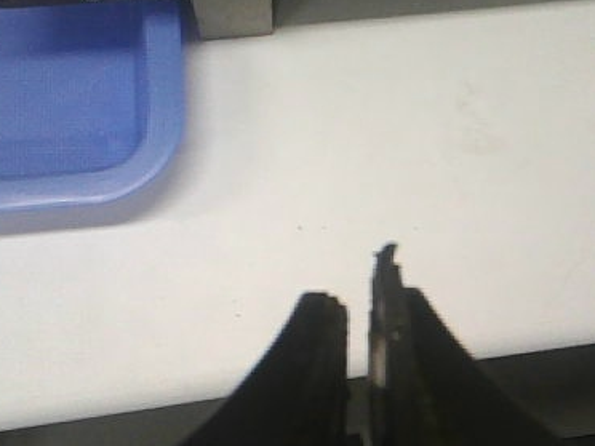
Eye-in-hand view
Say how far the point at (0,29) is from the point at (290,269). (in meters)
About 0.160 m.

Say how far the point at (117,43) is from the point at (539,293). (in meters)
About 0.208 m.

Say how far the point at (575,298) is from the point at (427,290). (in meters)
About 0.062 m.

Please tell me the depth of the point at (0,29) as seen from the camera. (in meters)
Somewhere near 0.343 m.

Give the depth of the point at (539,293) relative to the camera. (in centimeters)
The point at (539,293) sits about 32.6 cm away.

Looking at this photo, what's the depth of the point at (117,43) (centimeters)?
34.3 cm from the camera.

